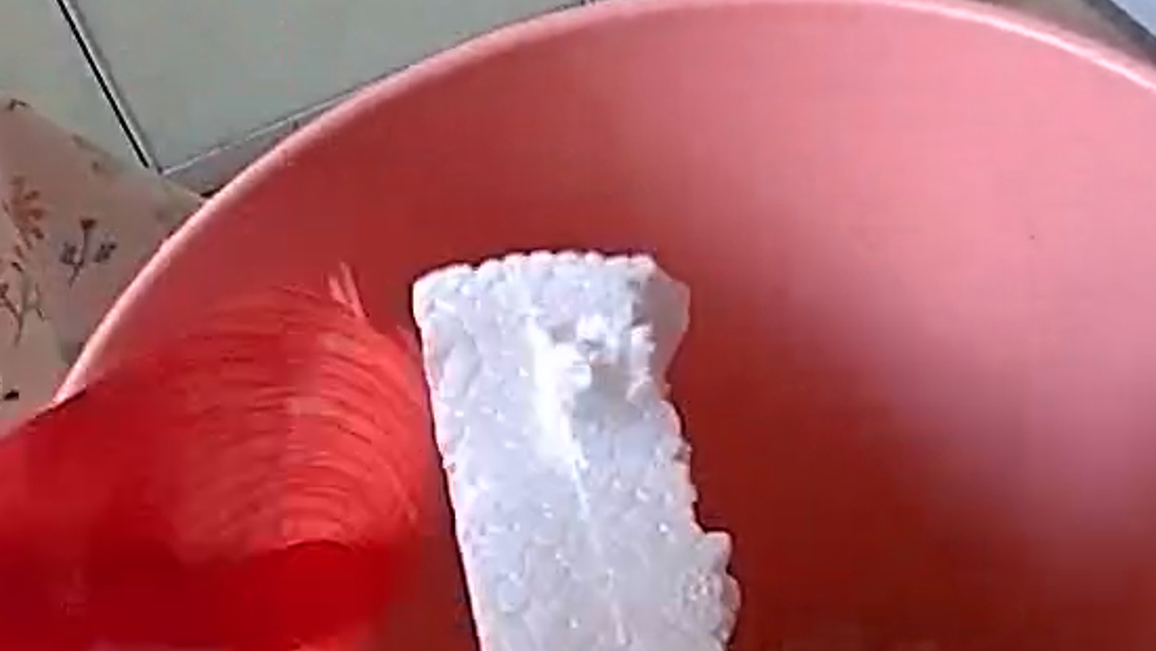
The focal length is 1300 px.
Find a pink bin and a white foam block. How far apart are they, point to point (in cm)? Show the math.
Pink bin: pixel (1037, 383), depth ≈ 26.8 cm
White foam block: pixel (605, 601), depth ≈ 13.1 cm
Gap in the image plane ≈ 9.4 cm
Depth gap = 26.8 - 13.1 = 13.7 cm
Straight-line distance = sqrt(gap in the image plane^2 + depth gap^2) = sqrt(9.4^2 + 13.7^2) = 16.6 cm
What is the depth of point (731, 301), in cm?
28.3
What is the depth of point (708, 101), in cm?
25.7
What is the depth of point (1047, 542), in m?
0.293
